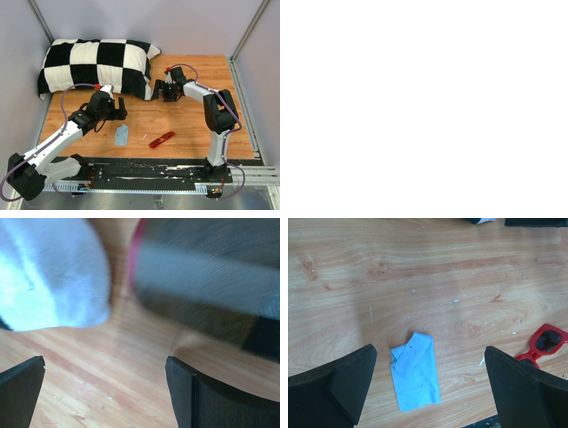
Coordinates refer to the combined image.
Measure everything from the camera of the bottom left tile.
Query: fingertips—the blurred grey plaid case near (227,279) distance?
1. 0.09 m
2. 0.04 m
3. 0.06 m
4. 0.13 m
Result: 1.
